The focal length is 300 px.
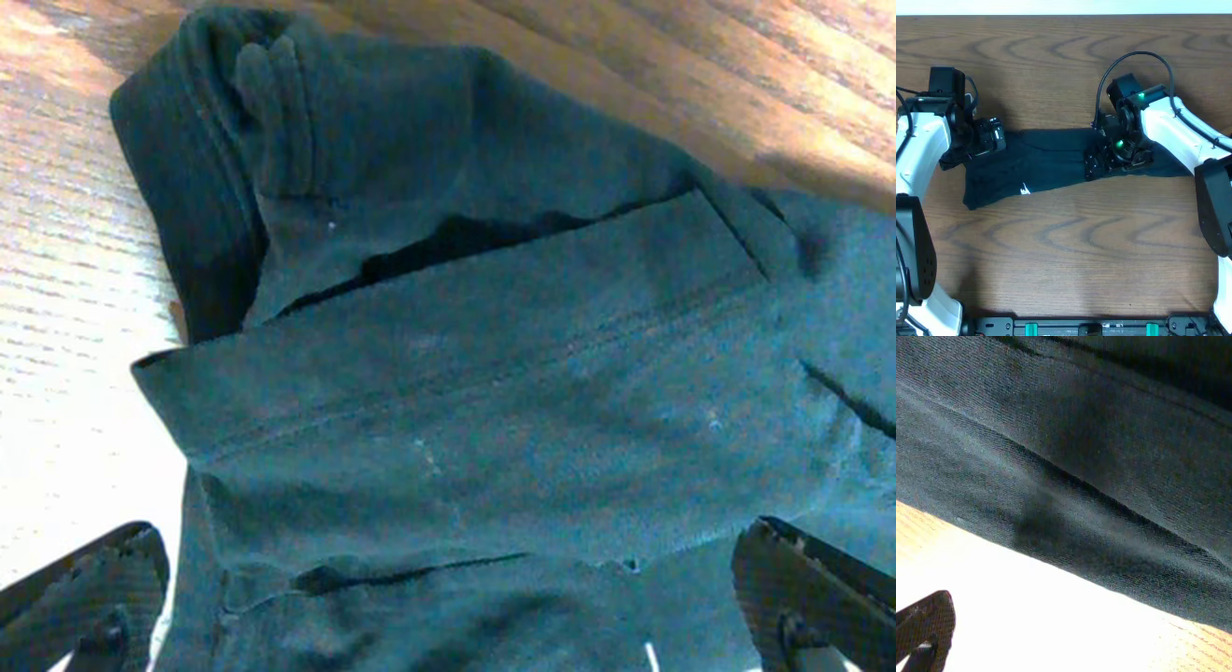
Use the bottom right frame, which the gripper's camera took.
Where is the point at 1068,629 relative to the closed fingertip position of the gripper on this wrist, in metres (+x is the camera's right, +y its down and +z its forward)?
(-0.009, 0.024, 0.048)

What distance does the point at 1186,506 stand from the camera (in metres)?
0.08

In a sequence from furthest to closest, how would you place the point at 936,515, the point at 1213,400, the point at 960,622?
the point at 960,622
the point at 936,515
the point at 1213,400

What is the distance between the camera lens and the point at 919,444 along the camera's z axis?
0.14 meters

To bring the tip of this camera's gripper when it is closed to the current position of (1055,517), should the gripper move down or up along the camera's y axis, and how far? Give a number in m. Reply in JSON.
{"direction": "up", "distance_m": 0.029}

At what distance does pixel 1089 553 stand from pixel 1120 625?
3.6cm

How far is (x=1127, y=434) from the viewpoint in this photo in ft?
0.28

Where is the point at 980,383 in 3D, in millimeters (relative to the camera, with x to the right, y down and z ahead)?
(-26, -38, 99)

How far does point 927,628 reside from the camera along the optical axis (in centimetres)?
8.6

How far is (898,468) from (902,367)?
0.168 ft

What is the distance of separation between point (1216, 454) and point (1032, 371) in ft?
0.19

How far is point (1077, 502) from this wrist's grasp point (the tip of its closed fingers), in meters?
0.04

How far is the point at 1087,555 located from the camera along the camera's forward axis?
4.73 inches

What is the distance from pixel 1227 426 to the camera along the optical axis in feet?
0.25

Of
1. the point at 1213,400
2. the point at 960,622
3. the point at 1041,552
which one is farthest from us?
the point at 960,622

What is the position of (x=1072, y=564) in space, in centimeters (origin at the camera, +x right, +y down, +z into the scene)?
(0.4, 2.4, 12.4)

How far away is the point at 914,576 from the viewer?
0.18 m

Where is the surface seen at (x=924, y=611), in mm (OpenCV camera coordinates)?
(-36, 28, 84)

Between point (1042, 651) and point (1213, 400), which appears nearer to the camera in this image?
point (1213, 400)

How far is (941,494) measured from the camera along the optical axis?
141 mm

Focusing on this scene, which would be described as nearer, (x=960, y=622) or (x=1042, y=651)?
(x=1042, y=651)

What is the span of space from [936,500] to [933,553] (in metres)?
0.04

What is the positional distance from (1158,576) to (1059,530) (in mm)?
42

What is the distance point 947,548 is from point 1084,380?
11.1 cm

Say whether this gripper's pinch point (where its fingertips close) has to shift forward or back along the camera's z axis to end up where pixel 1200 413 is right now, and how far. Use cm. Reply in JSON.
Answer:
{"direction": "back", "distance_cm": 1.7}

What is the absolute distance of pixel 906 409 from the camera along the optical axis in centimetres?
12.8

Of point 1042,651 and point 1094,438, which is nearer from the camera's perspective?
point 1094,438
